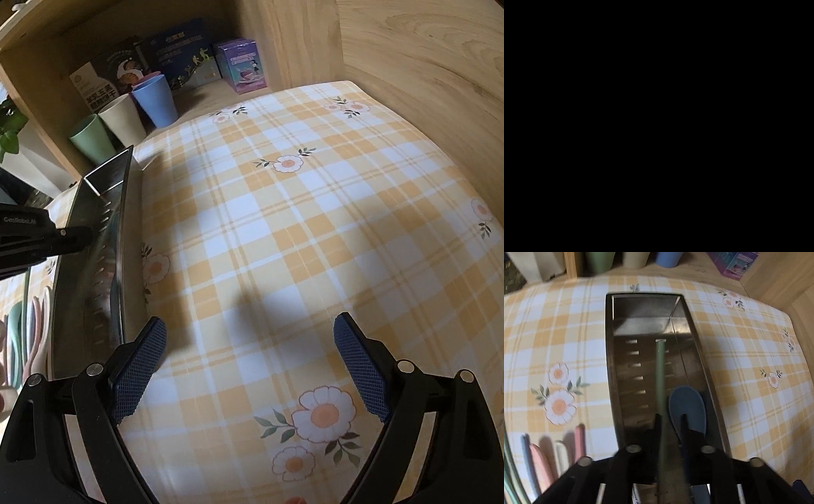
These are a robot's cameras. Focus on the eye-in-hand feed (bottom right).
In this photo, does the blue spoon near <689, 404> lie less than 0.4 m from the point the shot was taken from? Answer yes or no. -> yes
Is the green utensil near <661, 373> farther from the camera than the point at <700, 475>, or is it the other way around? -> I think the green utensil near <661, 373>.
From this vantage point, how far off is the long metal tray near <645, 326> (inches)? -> It's about 8.0 in away.
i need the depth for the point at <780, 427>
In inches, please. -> The point at <780, 427> sits about 7.8 in away.
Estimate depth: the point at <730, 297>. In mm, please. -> 276 mm or so.
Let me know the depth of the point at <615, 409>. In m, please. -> 0.120 m or so.
